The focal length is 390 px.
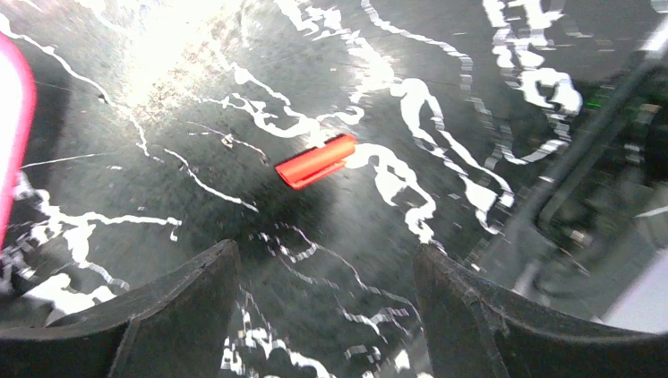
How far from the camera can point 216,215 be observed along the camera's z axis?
0.657ft

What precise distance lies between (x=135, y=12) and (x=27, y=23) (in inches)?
1.71

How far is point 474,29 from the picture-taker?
0.22 metres

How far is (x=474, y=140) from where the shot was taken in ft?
0.76

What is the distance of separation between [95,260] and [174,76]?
9.9cm

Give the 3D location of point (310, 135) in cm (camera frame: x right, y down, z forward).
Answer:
(-1.2, -2.8, 20.5)

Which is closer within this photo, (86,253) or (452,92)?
(86,253)

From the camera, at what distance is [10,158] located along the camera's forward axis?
0.15 meters

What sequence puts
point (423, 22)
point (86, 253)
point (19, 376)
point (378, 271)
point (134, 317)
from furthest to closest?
point (378, 271) → point (423, 22) → point (86, 253) → point (134, 317) → point (19, 376)

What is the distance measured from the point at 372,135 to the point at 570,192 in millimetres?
142

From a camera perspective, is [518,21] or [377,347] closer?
[518,21]

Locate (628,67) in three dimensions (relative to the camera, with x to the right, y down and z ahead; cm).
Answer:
(18.8, -7.7, 24.8)

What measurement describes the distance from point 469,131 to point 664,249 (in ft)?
0.66

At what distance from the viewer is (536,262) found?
263 mm

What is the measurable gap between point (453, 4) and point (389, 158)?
0.09m

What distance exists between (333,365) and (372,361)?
26 millimetres

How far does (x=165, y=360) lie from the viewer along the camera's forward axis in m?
0.08

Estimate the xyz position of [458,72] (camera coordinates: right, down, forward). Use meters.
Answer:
(0.070, -0.065, 0.219)

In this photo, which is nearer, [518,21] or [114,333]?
[114,333]

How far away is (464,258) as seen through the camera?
246 mm

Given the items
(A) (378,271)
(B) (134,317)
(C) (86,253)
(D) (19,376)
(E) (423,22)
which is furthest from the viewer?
(A) (378,271)

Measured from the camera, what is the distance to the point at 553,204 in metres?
0.25

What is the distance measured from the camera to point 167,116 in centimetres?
18.5
